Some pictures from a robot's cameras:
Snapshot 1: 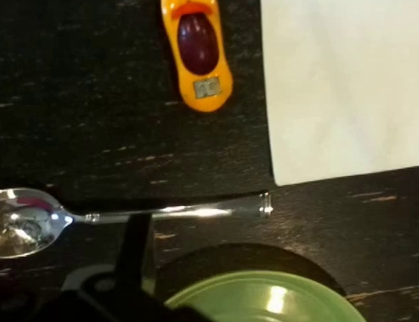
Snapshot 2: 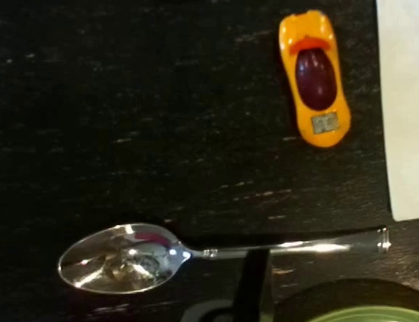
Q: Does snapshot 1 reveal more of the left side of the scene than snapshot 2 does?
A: No.
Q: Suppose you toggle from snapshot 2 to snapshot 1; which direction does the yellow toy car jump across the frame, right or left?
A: Left.
